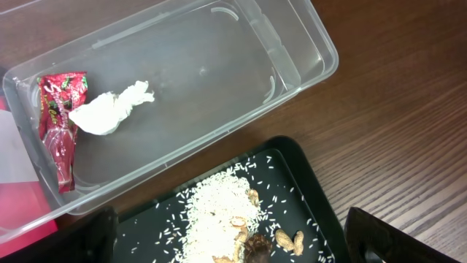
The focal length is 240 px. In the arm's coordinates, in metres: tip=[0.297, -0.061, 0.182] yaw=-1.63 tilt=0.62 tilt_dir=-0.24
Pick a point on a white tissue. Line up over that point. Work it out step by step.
White tissue: pixel (109, 110)
Spot straight below the gripper: (211, 189)
Gap right in the image ≈ -0.110 m
Gap up in the image ≈ 0.083 m
Image right, in the arm's axes = (cos(yaw), sin(yaw)) = (cos(-1.63), sin(-1.63)) = (-0.059, -0.998)
Image up, in the arm's axes = (-sin(yaw), cos(yaw)) = (0.998, -0.059)
Move = gap right × image right + gap up × image up = -0.110 × (-0.059, -0.998) + 0.083 × (0.998, -0.059) = (0.089, 0.105) m
New position = tip + move = (0.297, -0.061) + (0.089, 0.105) = (0.386, 0.044) m
Distance to move = √(0.089² + 0.105²) = 0.138 m
Lined up before the move (within 0.02 m)? 0.138 ≥ 0.02, so no
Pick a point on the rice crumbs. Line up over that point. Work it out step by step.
Rice crumbs: pixel (215, 212)
Spot straight below the gripper: (211, 189)
Gap right in the image ≈ 0.006 m
Gap up in the image ≈ -0.027 m
Image right, in the arm's axes = (cos(yaw), sin(yaw)) = (cos(-1.63), sin(-1.63)) = (-0.059, -0.998)
Image up, in the arm's axes = (-sin(yaw), cos(yaw)) = (0.998, -0.059)
Move = gap right × image right + gap up × image up = 0.006 × (-0.059, -0.998) + (-0.027) × (0.998, -0.059) = (-0.027, -0.004) m
New position = tip + move = (0.297, -0.061) + (-0.027, -0.004) = (0.270, -0.065) m
Distance to move = √((-0.027)² + (-0.004)²) = 0.027 m
Lined up before the move (within 0.02 m)? 0.027 ≥ 0.02, so no
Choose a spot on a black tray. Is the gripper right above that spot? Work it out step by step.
Black tray: pixel (310, 193)
Spot straight below the gripper: (211, 189)
Gap right in the image ≈ 0.116 m
Gap up in the image ≈ -0.005 m
Image right, in the arm's axes = (cos(yaw), sin(yaw)) = (cos(-1.63), sin(-1.63)) = (-0.059, -0.998)
Image up, in the arm's axes = (-sin(yaw), cos(yaw)) = (0.998, -0.059)
Move = gap right × image right + gap up × image up = 0.116 × (-0.059, -0.998) + (-0.005) × (0.998, -0.059) = (-0.012, -0.115) m
New position = tip + move = (0.297, -0.061) + (-0.012, -0.115) = (0.285, -0.176) m
Distance to move = √((-0.012)² + (-0.115)²) = 0.116 m
Lined up (within 0.02 m)? 0.116 ≥ 0.02, so no
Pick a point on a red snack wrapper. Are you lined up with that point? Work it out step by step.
Red snack wrapper: pixel (59, 120)
Spot straight below the gripper: (211, 189)
Gap right in the image ≈ -0.172 m
Gap up in the image ≈ 0.075 m
Image right, in the arm's axes = (cos(yaw), sin(yaw)) = (cos(-1.63), sin(-1.63)) = (-0.059, -0.998)
Image up, in the arm's axes = (-sin(yaw), cos(yaw)) = (0.998, -0.059)
Move = gap right × image right + gap up × image up = -0.172 × (-0.059, -0.998) + 0.075 × (0.998, -0.059) = (0.085, 0.167) m
New position = tip + move = (0.297, -0.061) + (0.085, 0.167) = (0.382, 0.106) m
Distance to move = √(0.085² + 0.167²) = 0.187 m
Lined up (within 0.02 m)? 0.187 ≥ 0.02, so no
